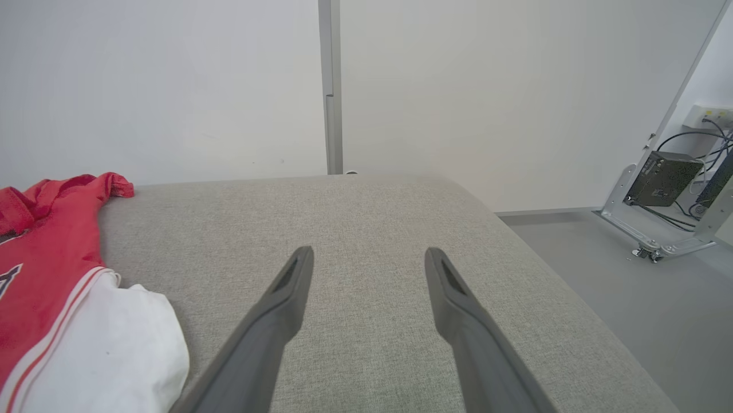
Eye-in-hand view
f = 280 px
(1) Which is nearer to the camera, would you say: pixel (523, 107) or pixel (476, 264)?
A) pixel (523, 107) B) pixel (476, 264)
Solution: B) pixel (476, 264)
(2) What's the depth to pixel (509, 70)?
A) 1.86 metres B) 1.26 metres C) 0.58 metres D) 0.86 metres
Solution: C) 0.58 metres
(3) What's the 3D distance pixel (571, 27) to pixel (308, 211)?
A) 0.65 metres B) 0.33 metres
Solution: A) 0.65 metres
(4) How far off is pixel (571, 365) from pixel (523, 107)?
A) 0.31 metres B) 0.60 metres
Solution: B) 0.60 metres
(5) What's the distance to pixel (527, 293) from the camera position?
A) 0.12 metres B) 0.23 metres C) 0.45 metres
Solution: B) 0.23 metres
